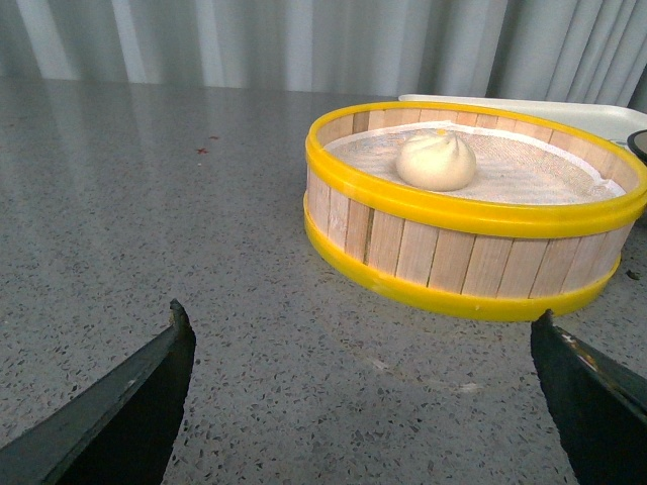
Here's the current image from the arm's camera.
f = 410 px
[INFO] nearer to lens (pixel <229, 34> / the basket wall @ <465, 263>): the basket wall @ <465, 263>
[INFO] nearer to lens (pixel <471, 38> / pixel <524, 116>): pixel <524, 116>
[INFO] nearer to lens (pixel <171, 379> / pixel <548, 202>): pixel <171, 379>
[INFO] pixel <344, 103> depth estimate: 26.5 inches
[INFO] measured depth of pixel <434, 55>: 27.8 inches
